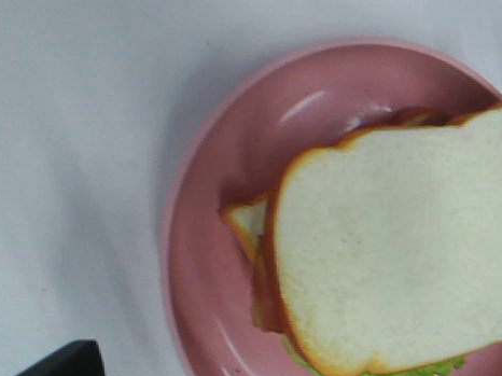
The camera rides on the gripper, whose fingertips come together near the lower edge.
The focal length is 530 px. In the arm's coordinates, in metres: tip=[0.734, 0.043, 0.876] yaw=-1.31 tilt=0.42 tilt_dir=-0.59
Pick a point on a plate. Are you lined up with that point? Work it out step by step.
Plate: pixel (329, 88)
Spot straight below the gripper: (221, 275)
Error right in the picture ≈ 0.052 m
Error up in the picture ≈ 0.089 m
Picture right, in the arm's axes = (cos(yaw), sin(yaw)) = (cos(-1.31), sin(-1.31)) = (0.258, -0.966)
Picture up, in the arm's axes = (-sin(yaw), cos(yaw)) = (0.966, 0.258)
Move = error right × picture right + error up × picture up = 0.052 × (0.258, -0.966) + 0.089 × (0.966, 0.258) = (0.099, -0.027) m
Goal = tip + move = (0.734, 0.043) + (0.099, -0.027) = (0.833, 0.016) m
Distance to move = √(0.099² + (-0.027)²) = 0.103 m
Lined up (within 0.02 m)? 0.103 ≥ 0.02, so no
